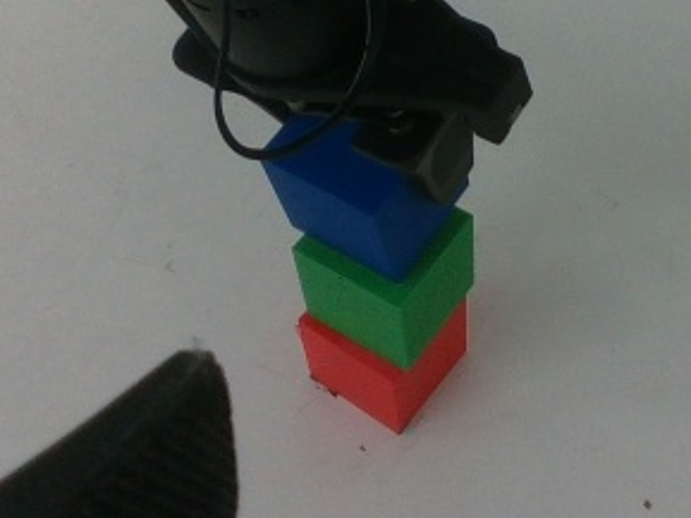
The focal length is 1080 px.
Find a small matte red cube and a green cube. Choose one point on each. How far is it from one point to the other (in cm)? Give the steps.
Small matte red cube: at (390, 390), depth ≈ 43.4 cm
Green cube: at (386, 313), depth ≈ 39.7 cm
Difference in the image plane ≈ 3.6 cm
Depth difference = 43.4 - 39.7 = 3.7 cm
Distance = √(difference in the image plane² + depth difference²) = √(3.6² + 3.7²) = 5.2 cm
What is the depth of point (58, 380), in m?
0.471
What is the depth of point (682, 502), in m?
0.448
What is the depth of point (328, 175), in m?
0.365
